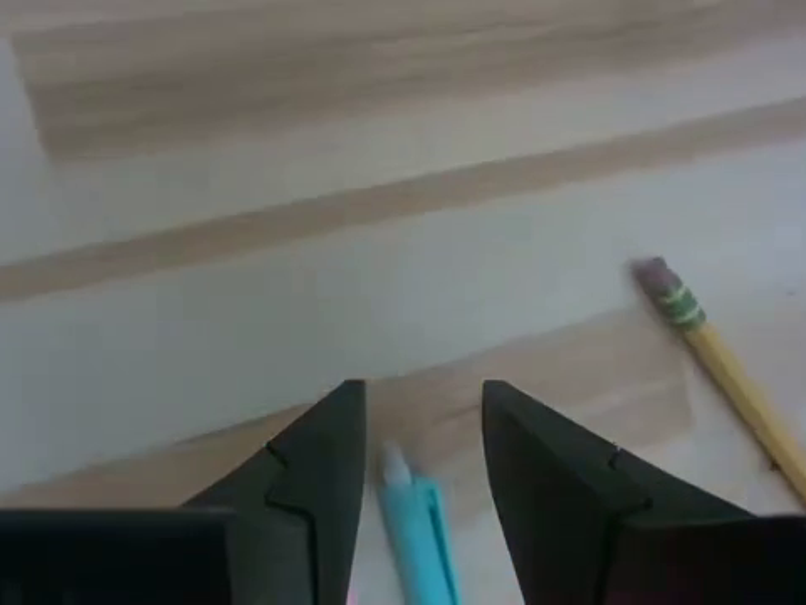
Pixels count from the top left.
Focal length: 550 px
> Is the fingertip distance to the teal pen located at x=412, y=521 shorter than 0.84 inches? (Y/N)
N.
